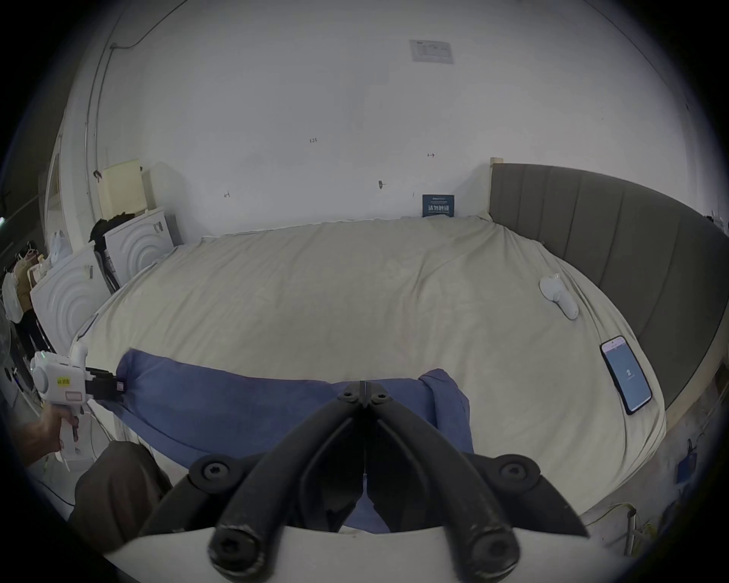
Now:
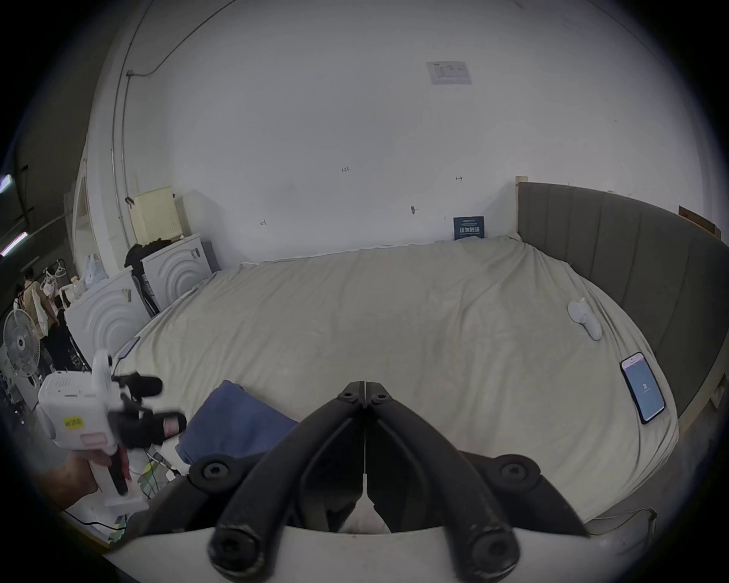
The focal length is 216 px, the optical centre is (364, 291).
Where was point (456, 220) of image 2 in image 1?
[425, 197]
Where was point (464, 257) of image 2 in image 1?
[430, 232]
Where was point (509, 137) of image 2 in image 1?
[487, 119]
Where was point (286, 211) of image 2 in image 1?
[251, 183]
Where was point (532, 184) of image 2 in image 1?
[506, 165]
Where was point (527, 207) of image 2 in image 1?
[500, 187]
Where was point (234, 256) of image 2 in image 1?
[197, 229]
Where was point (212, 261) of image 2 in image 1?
[174, 235]
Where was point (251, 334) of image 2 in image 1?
[197, 304]
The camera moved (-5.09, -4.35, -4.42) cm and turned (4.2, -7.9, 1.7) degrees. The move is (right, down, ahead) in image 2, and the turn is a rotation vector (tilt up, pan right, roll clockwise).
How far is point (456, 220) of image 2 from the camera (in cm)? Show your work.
Same point in image 1: (425, 197)
Lens distortion: too large to triangulate
Depth by eye: about 108.6 cm
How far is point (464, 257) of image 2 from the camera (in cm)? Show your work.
Same point in image 1: (430, 232)
Lens distortion: too large to triangulate
Depth by eye: about 79.1 cm
